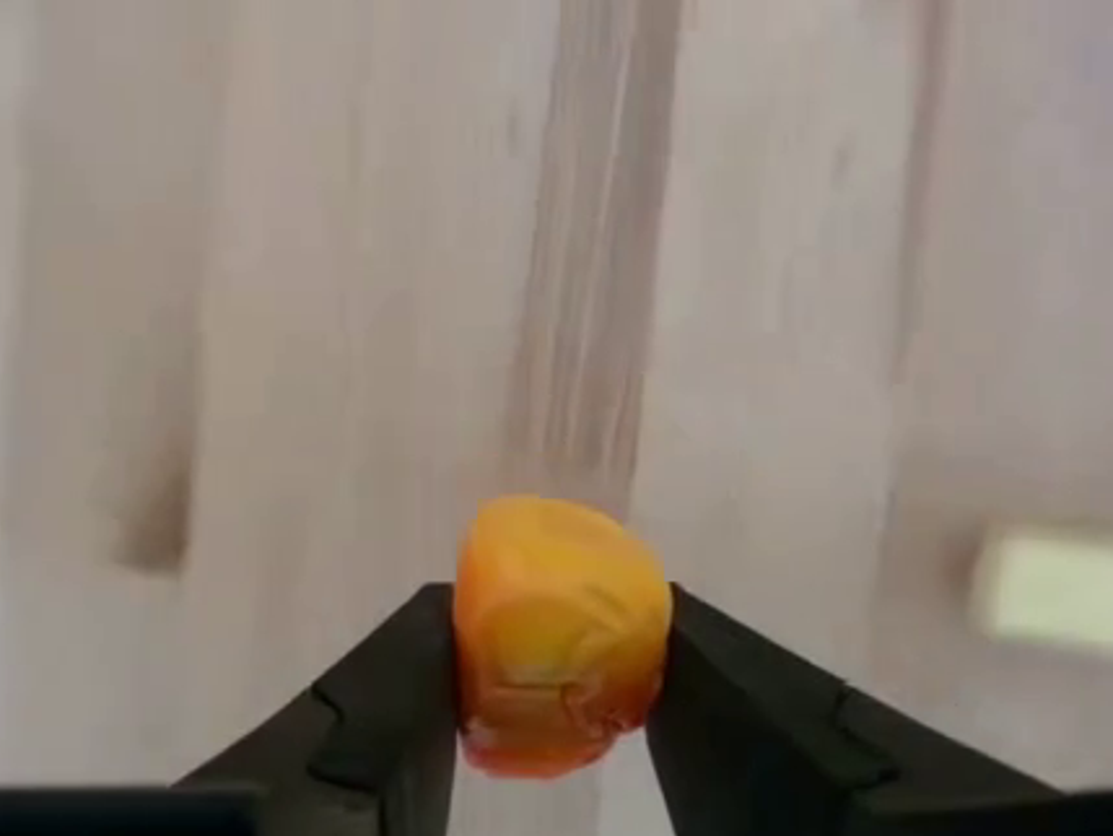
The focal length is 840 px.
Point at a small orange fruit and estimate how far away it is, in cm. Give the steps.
Pixel: (564, 637)
Endpoints: (561, 499), (561, 774)
Apparent size = 774 − 499 = 275 px
Physical size ≈ 3.1 cm
Distance = focal length × physical size / apparent size = 840 × 3.1 / 275 = 9.5 cm
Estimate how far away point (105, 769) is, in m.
0.181
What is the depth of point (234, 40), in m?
0.166
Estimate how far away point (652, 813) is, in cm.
16.1
